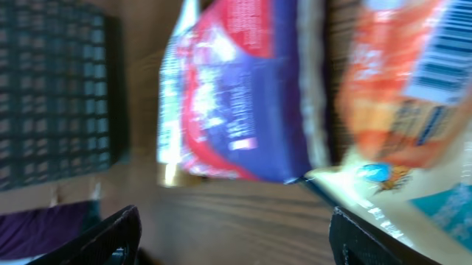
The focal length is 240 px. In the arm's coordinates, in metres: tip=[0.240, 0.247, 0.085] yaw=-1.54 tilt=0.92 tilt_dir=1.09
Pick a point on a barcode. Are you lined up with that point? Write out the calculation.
Barcode: pixel (438, 85)
Spot straight below the gripper: (311, 193)
Gap right in the image ≈ 0.058 m
Gap up in the image ≈ 0.049 m
Image right, in the arm's axes = (cos(yaw), sin(yaw)) = (cos(-1.54), sin(-1.54)) = (0.031, -1.000)
Image up, in the arm's axes = (-sin(yaw), cos(yaw)) = (1.000, 0.031)
Move = gap right × image right + gap up × image up = 0.058 × (0.031, -1.000) + 0.049 × (1.000, 0.031) = (0.051, -0.056) m
Target = tip + move = (0.240, 0.247) + (0.051, -0.056) = (0.291, 0.191) m
Length of the move = √(0.051² + (-0.056)²) = 0.076 m
Lined up (within 0.02 m)? 0.076 ≥ 0.02, so no
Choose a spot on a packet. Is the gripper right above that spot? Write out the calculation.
Packet: pixel (241, 96)
Spot straight below the gripper: (311, 193)
Gap right in the image ≈ -0.036 m
Gap up in the image ≈ 0.055 m
Image right, in the arm's axes = (cos(yaw), sin(yaw)) = (cos(-1.54), sin(-1.54)) = (0.031, -1.000)
Image up, in the arm's axes = (-sin(yaw), cos(yaw)) = (1.000, 0.031)
Move = gap right × image right + gap up × image up = -0.036 × (0.031, -1.000) + 0.055 × (1.000, 0.031) = (0.054, 0.038) m
Target = tip + move = (0.240, 0.247) + (0.054, 0.038) = (0.294, 0.285) m
Length of the move = √(0.054² + 0.038²) = 0.066 m
Lined up (within 0.02 m)? 0.066 ≥ 0.02, so no
